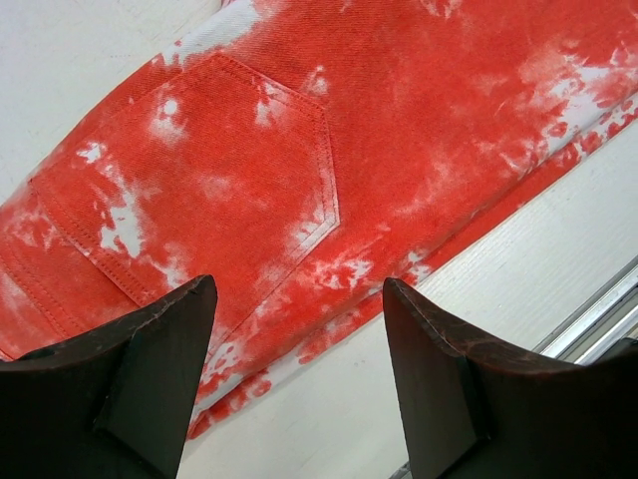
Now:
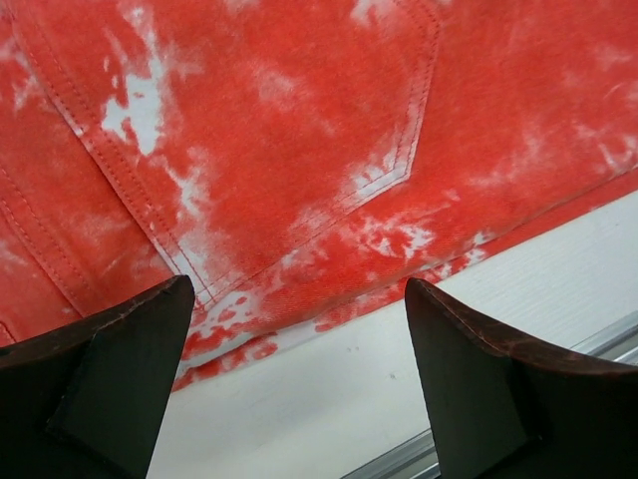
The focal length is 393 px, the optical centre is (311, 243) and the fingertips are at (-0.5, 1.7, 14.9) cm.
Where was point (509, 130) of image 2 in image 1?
[419, 163]
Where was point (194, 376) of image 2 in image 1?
[211, 419]
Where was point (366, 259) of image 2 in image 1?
[320, 296]
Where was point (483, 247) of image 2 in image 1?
[426, 263]
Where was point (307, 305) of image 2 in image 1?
[278, 342]
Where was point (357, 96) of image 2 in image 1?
[276, 175]
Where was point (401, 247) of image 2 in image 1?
[347, 280]
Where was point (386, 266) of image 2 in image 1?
[336, 298]
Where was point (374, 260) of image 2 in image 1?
[326, 295]
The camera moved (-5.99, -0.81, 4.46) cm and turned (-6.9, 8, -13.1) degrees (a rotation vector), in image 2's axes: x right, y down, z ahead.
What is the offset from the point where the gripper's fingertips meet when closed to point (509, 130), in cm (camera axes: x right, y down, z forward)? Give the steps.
Same point in image 1: (419, 163)
Lens distortion: small
With the camera's turn undone = (419, 163) rotated by (6.9, -8, 13.1) degrees = (385, 137)
Shift in x = 385 - 509 = -124 px
Pixels from centre = 385 - 311 = 74 px
Depth = (focal length * move right - pixels from centre * move ahead) / shift = (393 * (-5.99) - 74 * 4.46) / (-124) = (-2354.07 - 330.04) / (-124) = -2684.11 / (-124) = 21.6 cm
Right of the camera = (x - centre x) * depth / focal length = (509 - 311) * 21.6 / 393 = 10.9 cm
Down from the camera = (y - centre y) * depth / focal length = (130 - 243) * 21.6 / 393 = -6.2 cm
Offset = (right, down, depth) - fingertips = (10.9, -6.2, 21.6) - (-0.5, 1.7, 14.9) = (11.4, -7.9, 6.7) cm
Would the fingertips close on that exact spot? no
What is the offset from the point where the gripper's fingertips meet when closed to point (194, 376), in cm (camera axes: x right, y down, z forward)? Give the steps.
Same point in image 1: (211, 419)
Lens distortion: small
With the camera's turn undone = (211, 419) rotated by (6.9, -8, 13.1) degrees = (123, 339)
Shift in x = 123 - 194 = -71 px
Pixels from centre = 123 - 311 = -188 px
Depth = (focal length * move right - pixels from centre * move ahead) / shift = (393 * (-5.99) - (-188) * 4.46) / (-71) = (-2354.07 - (-838.48)) / (-71) = -1515.59 / (-71) = 21.3 cm
Right of the camera = (x - centre x) * depth / focal length = (194 - 311) * 21.3 / 393 = -6.3 cm
Down from the camera = (y - centre y) * depth / focal length = (376 - 243) * 21.3 / 393 = 7.2 cm
Offset = (right, down, depth) - fingertips = (-6.3, 7.2, 21.3) - (-0.5, 1.7, 14.9) = (-5.8, 5.5, 6.4) cm
Would the fingertips close on that exact spot? no
